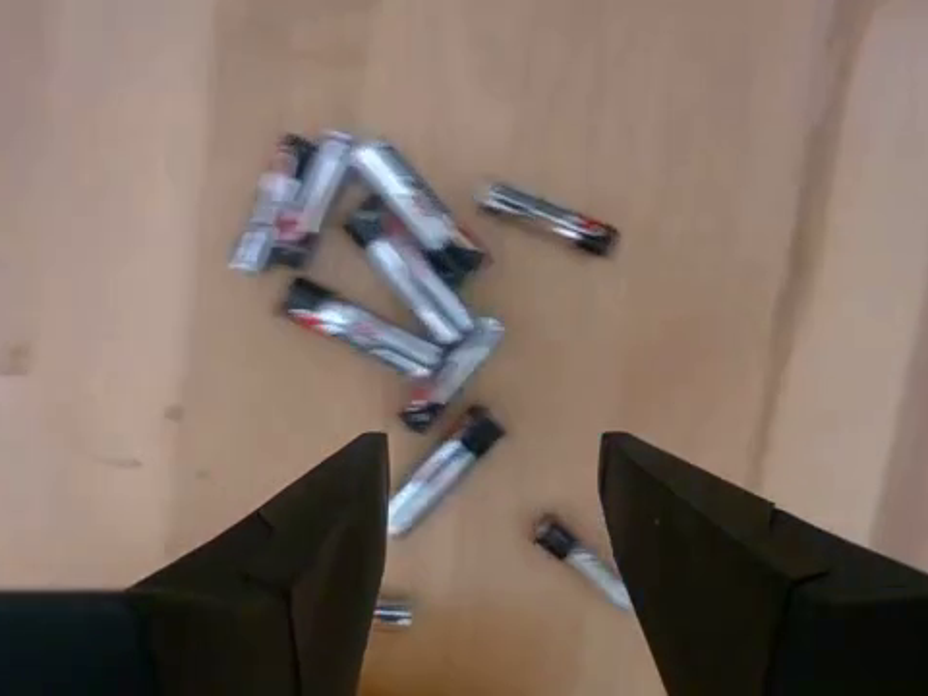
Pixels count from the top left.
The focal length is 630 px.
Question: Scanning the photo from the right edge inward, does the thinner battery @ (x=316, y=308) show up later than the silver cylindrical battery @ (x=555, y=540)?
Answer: Yes.

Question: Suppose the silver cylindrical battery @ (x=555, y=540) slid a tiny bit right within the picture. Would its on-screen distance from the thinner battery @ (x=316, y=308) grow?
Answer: Yes.

